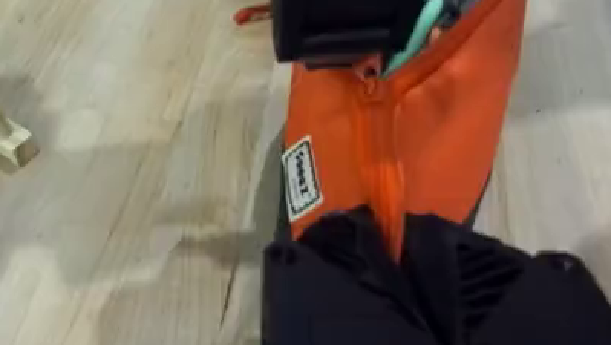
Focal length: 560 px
Query: What's the length of the vector from the spot at pixel x=379, y=39 to the spot at pixel x=584, y=166 in centimeters? Answer in a sentence.
Result: Taking depth into account, the spot at pixel x=379, y=39 and the spot at pixel x=584, y=166 are 21.9 cm apart.
Query: Distance of the spot at pixel x=81, y=184 relative to the spot at pixel x=167, y=31 in centimeters? Answer in a sentence.
Result: Taking depth into account, the spot at pixel x=167, y=31 and the spot at pixel x=81, y=184 are 12.8 cm apart.
Query: Now find how far the spot at pixel x=316, y=273 is from the spot at pixel x=262, y=221. (in centimeters) Answer in a sentence.
Result: The distance from the spot at pixel x=262, y=221 to the spot at pixel x=316, y=273 is 15.4 cm.
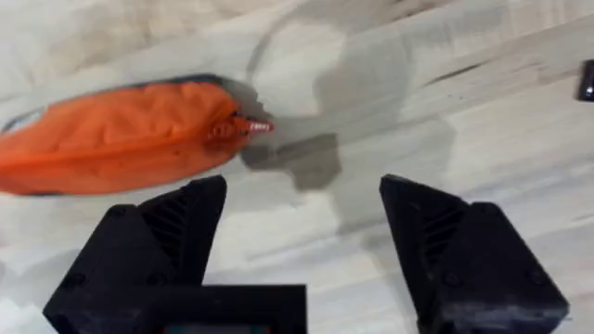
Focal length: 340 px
Query: What's the length of the vector from the bag near x=110, y=139 to the spot at pixel x=528, y=91 in centimeters? Answer in a sentence.
Result: Taking depth into account, the bag near x=110, y=139 and the spot at pixel x=528, y=91 are 33.7 cm apart.
Query: Distance of the spot at pixel x=84, y=92 relative to the spot at pixel x=32, y=317 in centimeters? Answer in a sentence.
Result: Taking depth into account, the spot at pixel x=32, y=317 and the spot at pixel x=84, y=92 are 26.4 cm apart.
Query: Now find how far the spot at pixel x=251, y=228 is from the spot at pixel x=539, y=135. (in centimeters) Answer in a sentence.
Result: The distance from the spot at pixel x=539, y=135 to the spot at pixel x=251, y=228 is 28.2 cm.
